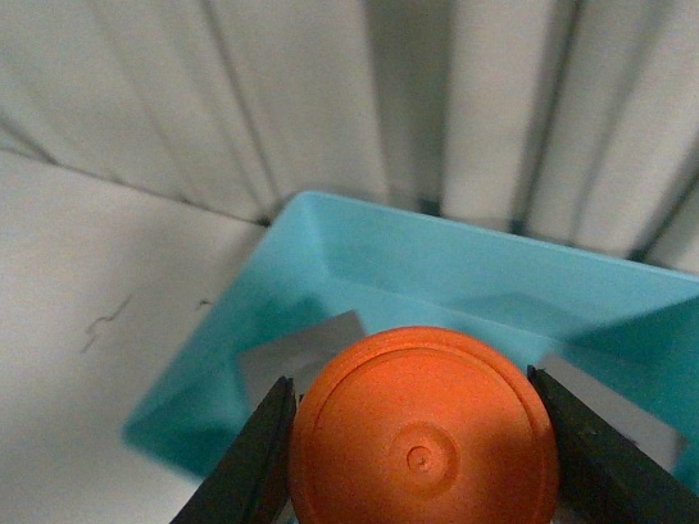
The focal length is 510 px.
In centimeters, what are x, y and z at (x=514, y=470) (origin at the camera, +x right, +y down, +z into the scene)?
(2.7, 3.4, 8.2)

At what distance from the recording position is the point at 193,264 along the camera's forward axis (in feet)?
1.675

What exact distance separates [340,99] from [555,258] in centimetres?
18.9

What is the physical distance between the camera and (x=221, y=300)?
0.344 metres

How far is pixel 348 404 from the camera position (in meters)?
0.087

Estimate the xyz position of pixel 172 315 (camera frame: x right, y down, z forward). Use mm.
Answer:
(-166, 51, 477)

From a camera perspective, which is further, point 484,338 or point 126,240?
point 126,240

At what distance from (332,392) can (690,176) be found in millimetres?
287

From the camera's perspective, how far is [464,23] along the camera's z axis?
0.958ft

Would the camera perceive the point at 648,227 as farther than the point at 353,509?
Yes

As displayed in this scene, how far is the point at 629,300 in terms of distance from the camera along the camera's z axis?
13.83 inches

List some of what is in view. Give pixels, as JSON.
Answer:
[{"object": "box", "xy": [361, 246]}]

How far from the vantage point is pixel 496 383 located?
0.087m

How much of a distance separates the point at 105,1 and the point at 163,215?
0.228 m

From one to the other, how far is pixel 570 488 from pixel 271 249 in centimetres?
31.7

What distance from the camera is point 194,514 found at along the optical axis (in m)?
0.066

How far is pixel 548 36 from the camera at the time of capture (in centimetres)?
26.5

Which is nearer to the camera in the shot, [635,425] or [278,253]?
[635,425]
